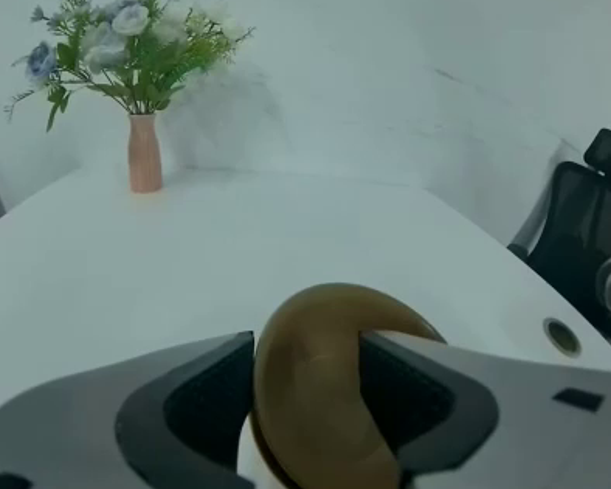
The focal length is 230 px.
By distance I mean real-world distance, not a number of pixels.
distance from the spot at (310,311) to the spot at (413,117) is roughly 57 centimetres
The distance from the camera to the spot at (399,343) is 8 centimetres.
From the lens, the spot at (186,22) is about 23 centimetres away.
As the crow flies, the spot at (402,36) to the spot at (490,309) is 55 centimetres.
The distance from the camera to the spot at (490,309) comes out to 24 centimetres.
